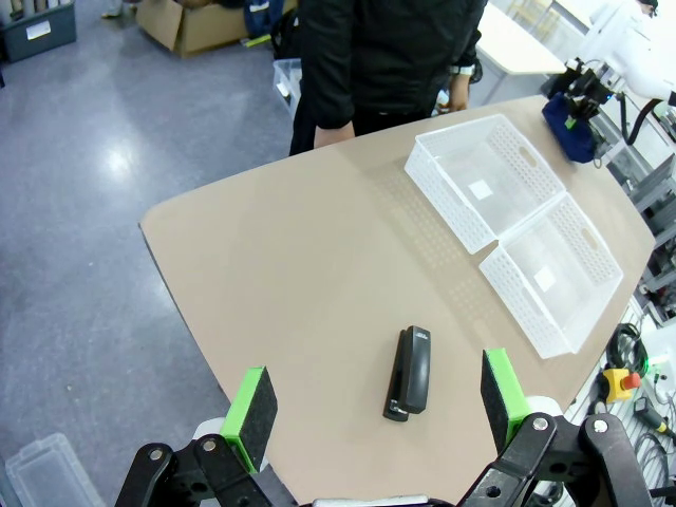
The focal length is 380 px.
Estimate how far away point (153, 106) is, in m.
1.686
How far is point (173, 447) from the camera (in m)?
1.053
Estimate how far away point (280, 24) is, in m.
1.955
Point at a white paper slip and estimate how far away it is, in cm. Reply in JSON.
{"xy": [480, 187], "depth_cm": 69.8}
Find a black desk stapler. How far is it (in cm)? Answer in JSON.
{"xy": [409, 380], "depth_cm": 42.8}
